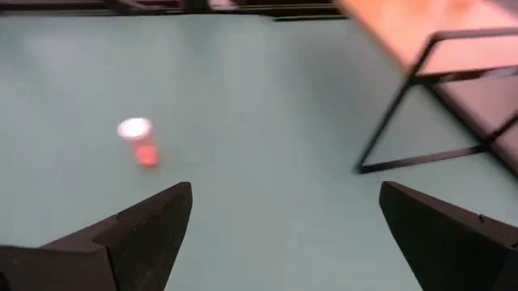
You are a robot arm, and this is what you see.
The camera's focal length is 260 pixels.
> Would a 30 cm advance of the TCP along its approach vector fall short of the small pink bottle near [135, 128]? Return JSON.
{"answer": false}
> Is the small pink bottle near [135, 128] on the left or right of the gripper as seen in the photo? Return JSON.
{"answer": "left"}
